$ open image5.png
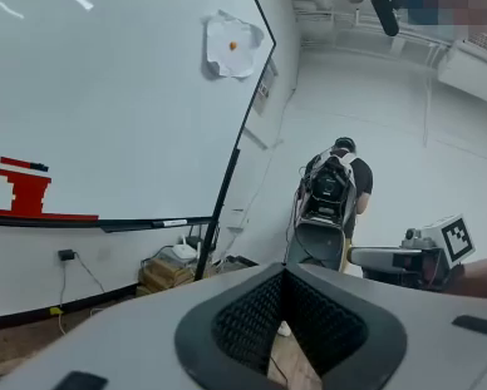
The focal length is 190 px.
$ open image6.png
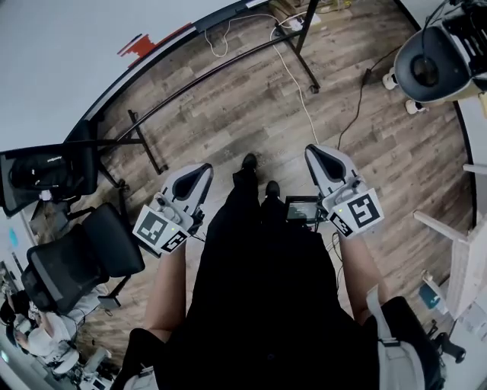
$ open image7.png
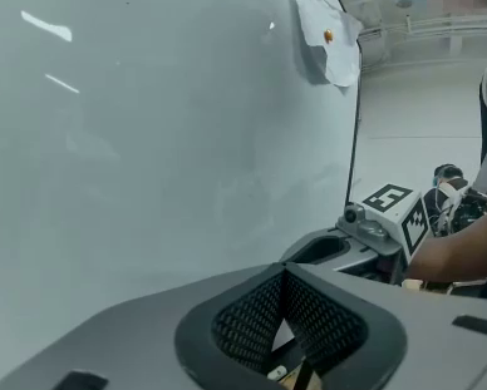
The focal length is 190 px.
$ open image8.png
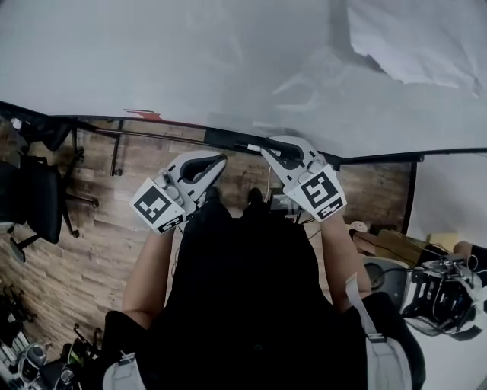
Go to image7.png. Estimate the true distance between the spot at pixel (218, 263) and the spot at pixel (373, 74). Roughly 2.96 m.
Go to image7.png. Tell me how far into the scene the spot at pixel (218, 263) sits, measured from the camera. The camera is 0.20 m from the spot at pixel (218, 263).
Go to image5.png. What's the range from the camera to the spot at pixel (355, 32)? Looks like 1.66 m.
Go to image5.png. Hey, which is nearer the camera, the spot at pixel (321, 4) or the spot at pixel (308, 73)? The spot at pixel (321, 4) is nearer.
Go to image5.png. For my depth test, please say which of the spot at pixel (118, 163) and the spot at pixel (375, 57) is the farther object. The spot at pixel (375, 57) is deeper.
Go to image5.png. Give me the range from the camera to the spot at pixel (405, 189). Somewhere near 1.75 m.
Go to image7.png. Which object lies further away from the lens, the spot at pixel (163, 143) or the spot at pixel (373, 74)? Looks like the spot at pixel (373, 74).
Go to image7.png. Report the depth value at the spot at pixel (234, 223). The camera is 0.21 m from the spot at pixel (234, 223).
